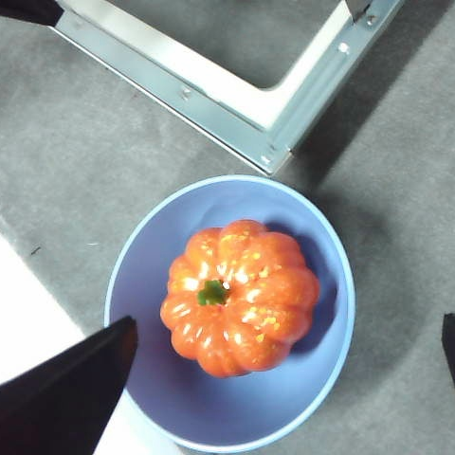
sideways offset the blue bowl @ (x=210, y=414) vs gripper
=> 4.2 cm left
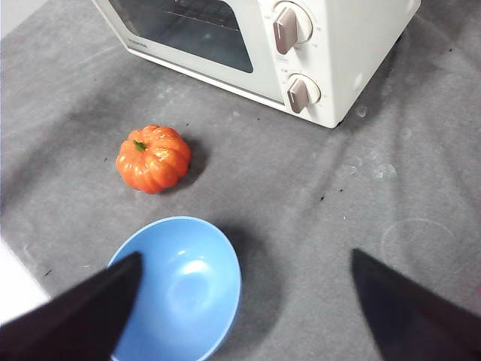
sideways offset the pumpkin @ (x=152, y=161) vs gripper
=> 10.4 cm left
